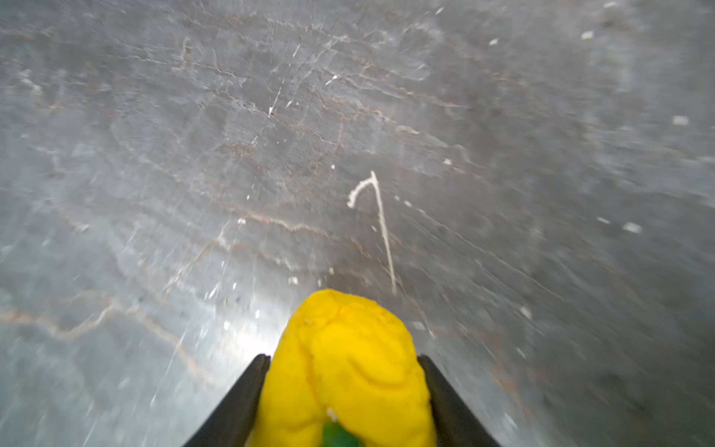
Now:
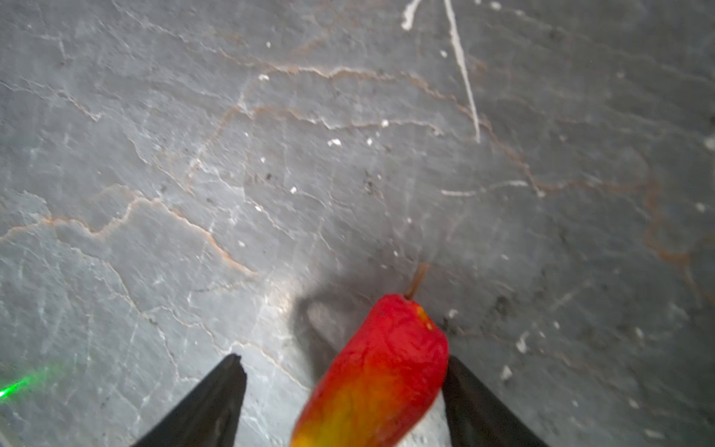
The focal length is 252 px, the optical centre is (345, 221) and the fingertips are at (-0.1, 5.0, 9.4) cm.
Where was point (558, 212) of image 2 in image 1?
[442, 347]
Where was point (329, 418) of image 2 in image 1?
out of view
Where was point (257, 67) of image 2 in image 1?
[237, 212]
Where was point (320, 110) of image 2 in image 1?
[284, 254]
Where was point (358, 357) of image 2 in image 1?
out of view
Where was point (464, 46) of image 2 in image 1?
[387, 226]
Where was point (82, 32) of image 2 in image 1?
[80, 153]
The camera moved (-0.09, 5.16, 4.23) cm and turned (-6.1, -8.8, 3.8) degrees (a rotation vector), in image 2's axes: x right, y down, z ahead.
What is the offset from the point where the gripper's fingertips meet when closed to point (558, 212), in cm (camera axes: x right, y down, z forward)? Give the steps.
Match in image 1: (442, 347)
Lens distortion: small, but non-square pixels can throw off triangulation
Depth ≈ 9.8 cm
Right of the camera = (x - centre x) × depth / focal length = (558 - 345) × 9.8 / 252 = 8.3 cm
Down from the camera = (y - centre y) × depth / focal length = (212 - 221) × 9.8 / 252 = -0.4 cm
Offset = (right, down, depth) - fingertips = (8.3, -0.4, 9.8) - (-0.1, 5.0, 9.4) = (8.4, -5.4, 0.4) cm
Between the fingers? no
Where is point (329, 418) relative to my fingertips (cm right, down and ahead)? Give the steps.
Match in image 1: out of view, so can't triangulate
Depth ≈ 8.1 cm
Right of the camera ≈ -0.5 cm
Down from the camera ≈ 6.0 cm
Offset = (right, down, depth) - fingertips = (-0.5, 6.0, 8.1) - (-0.1, 5.0, 9.4) = (-0.4, 1.0, -1.3) cm
Between the fingers? yes
